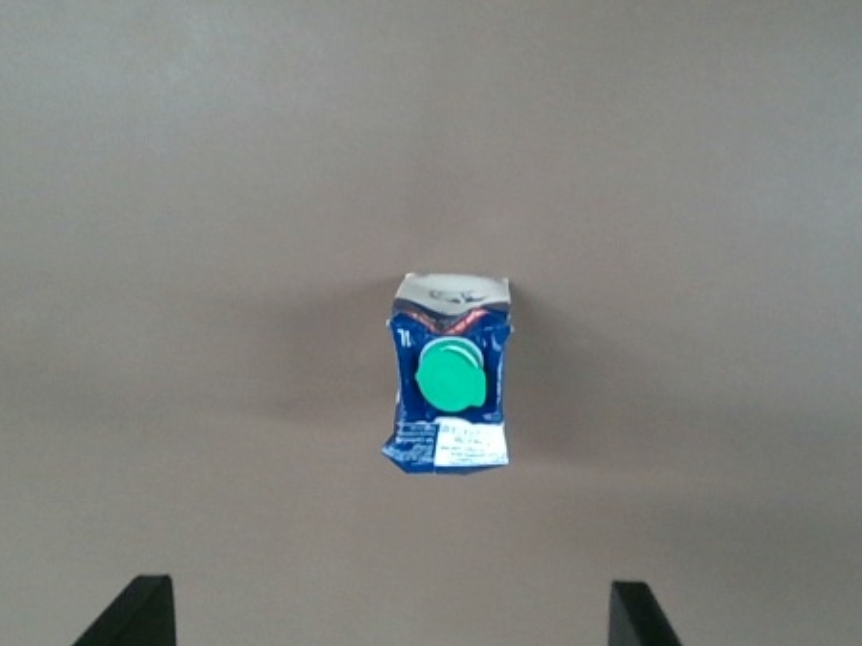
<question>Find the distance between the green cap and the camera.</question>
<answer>roughly 13.7 inches</answer>
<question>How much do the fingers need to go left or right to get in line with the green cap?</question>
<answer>right by 0.5 inches</answer>
